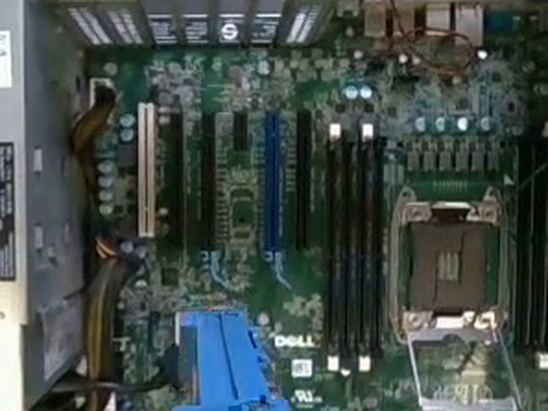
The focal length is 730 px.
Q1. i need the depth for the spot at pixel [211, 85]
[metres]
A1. 0.483 m

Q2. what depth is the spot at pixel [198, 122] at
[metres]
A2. 0.481 m

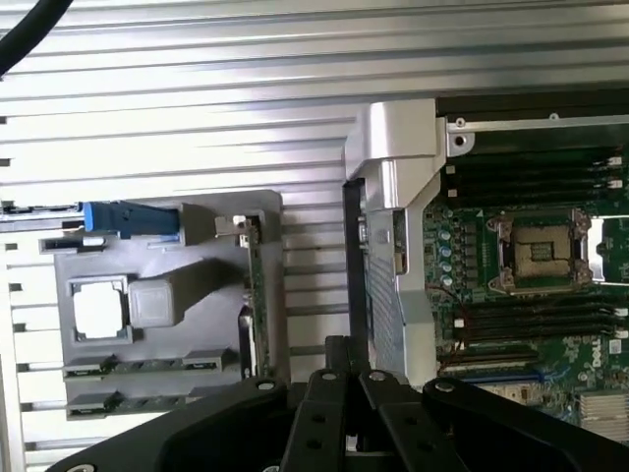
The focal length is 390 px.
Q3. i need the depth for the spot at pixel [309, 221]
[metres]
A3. 0.372 m

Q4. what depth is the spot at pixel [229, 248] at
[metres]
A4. 0.370 m

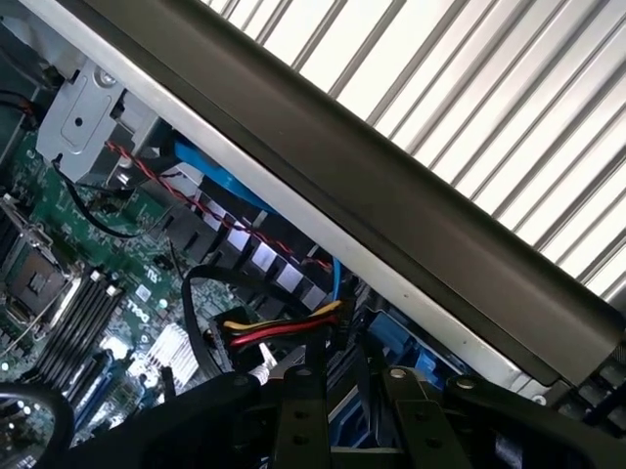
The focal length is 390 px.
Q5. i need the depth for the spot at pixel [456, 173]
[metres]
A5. 0.304 m

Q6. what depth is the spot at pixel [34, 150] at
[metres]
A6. 0.363 m

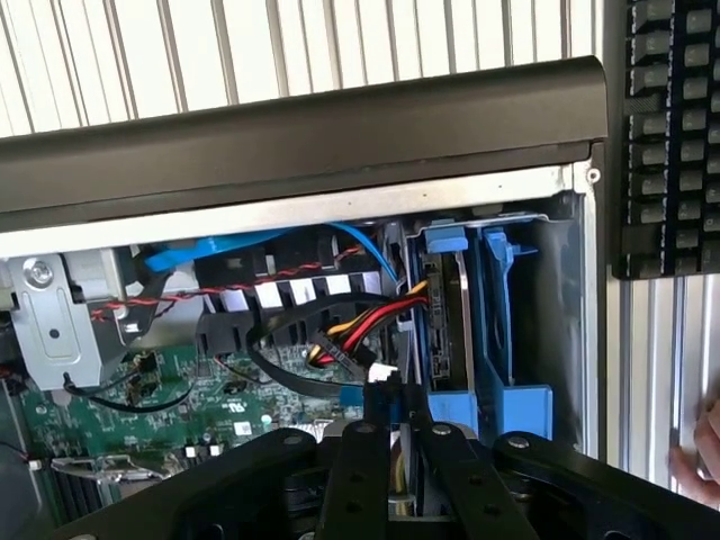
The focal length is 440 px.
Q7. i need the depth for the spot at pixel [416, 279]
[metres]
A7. 0.199 m

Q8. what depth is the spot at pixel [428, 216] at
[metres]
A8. 0.189 m

